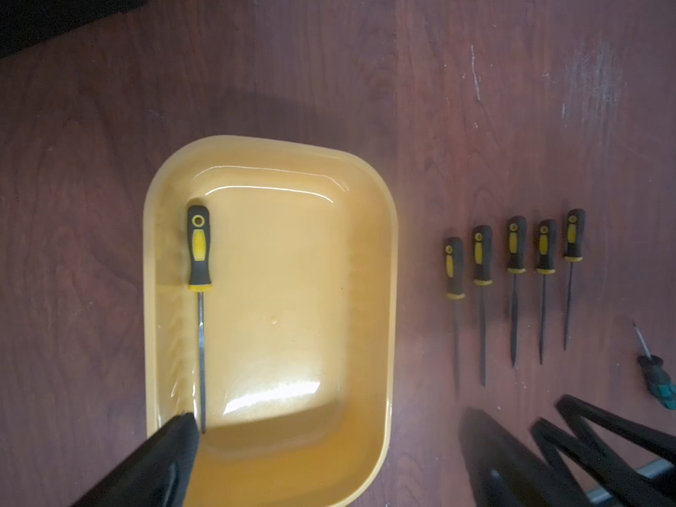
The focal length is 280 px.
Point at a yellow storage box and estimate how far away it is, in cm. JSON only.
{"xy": [393, 262], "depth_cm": 21.4}
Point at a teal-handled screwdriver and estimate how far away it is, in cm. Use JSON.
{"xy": [658, 382], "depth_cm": 43.9}
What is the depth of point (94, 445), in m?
0.22
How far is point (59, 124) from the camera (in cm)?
19.8
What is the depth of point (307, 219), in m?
0.26
